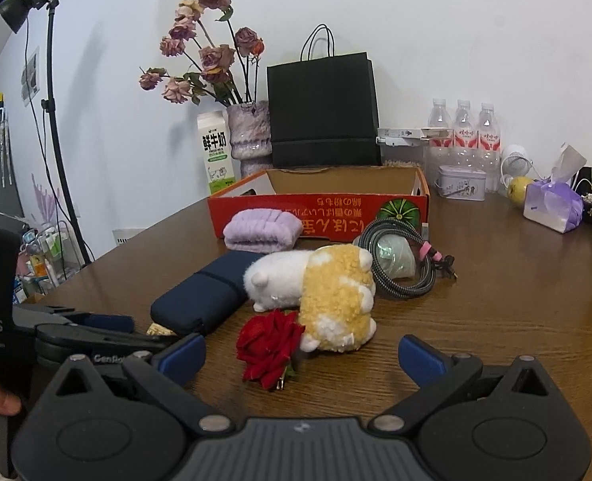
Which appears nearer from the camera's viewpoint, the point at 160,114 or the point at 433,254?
the point at 433,254

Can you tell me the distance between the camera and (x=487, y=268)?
30.1 centimetres

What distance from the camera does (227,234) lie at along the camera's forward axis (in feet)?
1.311

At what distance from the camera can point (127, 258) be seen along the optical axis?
463 mm

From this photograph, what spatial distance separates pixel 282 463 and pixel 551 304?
0.324m

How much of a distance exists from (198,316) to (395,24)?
773mm

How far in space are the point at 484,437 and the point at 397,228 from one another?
276 millimetres

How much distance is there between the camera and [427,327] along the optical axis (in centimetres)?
22.9

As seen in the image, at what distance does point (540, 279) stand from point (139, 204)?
1299mm

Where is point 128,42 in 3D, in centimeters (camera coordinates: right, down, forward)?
(-66.1, -80.5, 83.6)

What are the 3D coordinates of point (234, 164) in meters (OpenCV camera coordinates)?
(-0.174, -0.217, 0.806)

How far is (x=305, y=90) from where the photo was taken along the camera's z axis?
629 mm

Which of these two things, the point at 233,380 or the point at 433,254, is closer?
the point at 233,380

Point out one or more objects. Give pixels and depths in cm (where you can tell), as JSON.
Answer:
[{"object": "coiled cable", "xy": [402, 258]}, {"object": "red rose", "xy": [270, 346], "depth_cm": 18.6}, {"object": "black bag", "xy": [322, 111], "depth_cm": 63.3}, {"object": "folded lavender towel", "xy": [262, 232], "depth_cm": 37.9}, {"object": "red cardboard box", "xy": [318, 215], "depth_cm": 40.1}]

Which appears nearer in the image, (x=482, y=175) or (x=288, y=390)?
(x=288, y=390)

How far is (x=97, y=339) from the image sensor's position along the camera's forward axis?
0.456 feet

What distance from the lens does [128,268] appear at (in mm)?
422

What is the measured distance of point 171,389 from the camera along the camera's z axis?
0.065 metres
